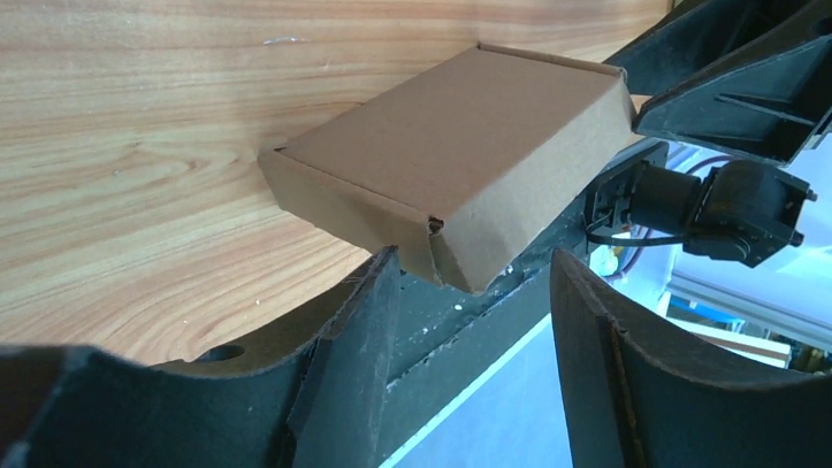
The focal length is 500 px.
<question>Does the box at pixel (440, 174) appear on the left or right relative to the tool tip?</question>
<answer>Left</answer>
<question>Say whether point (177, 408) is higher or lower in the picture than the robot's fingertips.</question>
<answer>Lower</answer>
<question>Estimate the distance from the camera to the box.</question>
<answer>0.159 metres</answer>
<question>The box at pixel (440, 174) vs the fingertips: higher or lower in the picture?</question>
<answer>Higher</answer>
